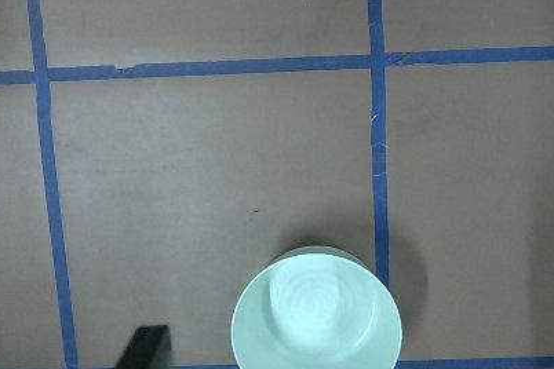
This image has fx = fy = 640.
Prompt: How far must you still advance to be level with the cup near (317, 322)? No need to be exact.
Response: Around 32 cm to go.

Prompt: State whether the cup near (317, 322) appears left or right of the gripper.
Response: Going by the photo, left.

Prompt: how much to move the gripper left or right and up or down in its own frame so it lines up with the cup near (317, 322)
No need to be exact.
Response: It's 1 cm to the left and 14 cm down.

